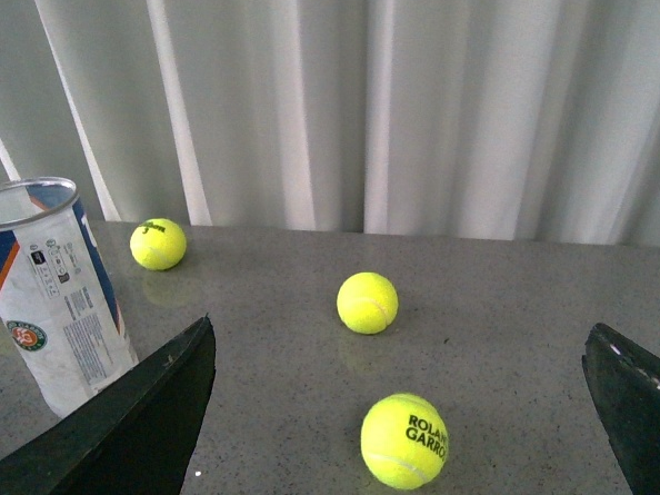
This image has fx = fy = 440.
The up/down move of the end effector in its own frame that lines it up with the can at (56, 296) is 0.128 m down.
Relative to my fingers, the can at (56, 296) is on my left.
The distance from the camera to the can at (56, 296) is 0.317 m.
